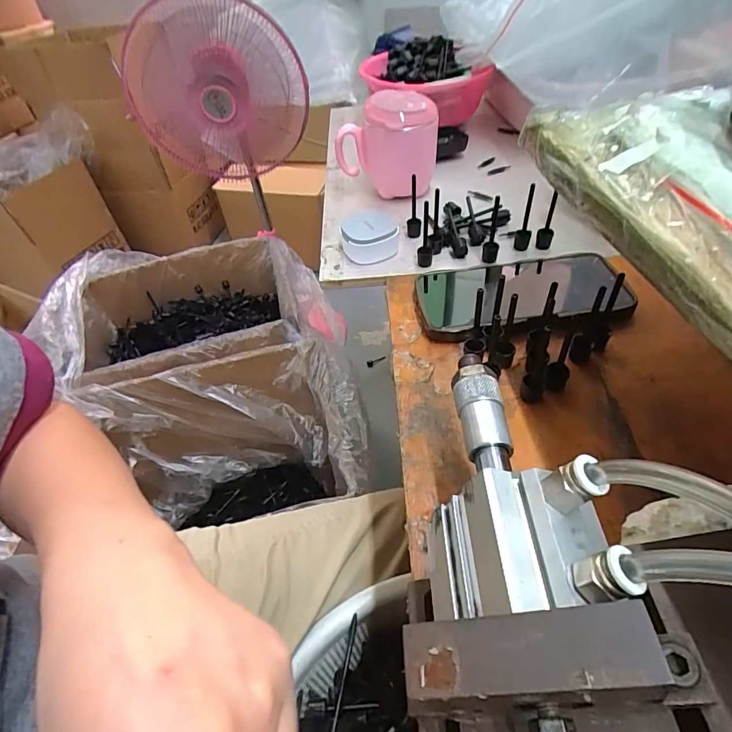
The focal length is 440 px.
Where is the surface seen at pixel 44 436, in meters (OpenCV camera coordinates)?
(-0.187, 0.041, 0.258)

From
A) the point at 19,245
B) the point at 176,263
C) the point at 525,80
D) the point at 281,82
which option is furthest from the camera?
the point at 19,245

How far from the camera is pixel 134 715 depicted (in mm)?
126

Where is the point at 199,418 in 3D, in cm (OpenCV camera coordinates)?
(-29.4, 9.3, 78.1)

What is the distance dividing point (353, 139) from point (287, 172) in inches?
42.36

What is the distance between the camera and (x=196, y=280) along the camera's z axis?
1031 millimetres

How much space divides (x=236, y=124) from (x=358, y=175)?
1.637 feet

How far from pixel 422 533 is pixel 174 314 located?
0.909m

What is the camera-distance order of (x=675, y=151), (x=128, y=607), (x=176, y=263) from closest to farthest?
(x=128, y=607) < (x=675, y=151) < (x=176, y=263)

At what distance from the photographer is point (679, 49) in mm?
525

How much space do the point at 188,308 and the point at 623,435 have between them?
0.931 m

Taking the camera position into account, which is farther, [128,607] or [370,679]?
[370,679]

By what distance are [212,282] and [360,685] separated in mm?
881

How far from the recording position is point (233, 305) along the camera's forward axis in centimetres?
99.0

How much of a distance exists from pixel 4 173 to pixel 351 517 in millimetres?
1834

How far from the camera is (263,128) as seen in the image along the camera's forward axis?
0.988m

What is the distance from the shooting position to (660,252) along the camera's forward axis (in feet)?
0.590

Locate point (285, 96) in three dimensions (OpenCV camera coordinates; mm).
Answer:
(-169, -566, 931)

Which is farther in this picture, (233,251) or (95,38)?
(95,38)

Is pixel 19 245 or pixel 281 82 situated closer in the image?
pixel 281 82

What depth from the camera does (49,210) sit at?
1.616 m

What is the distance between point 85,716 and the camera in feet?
0.424

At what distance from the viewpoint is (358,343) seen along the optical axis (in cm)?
136.1
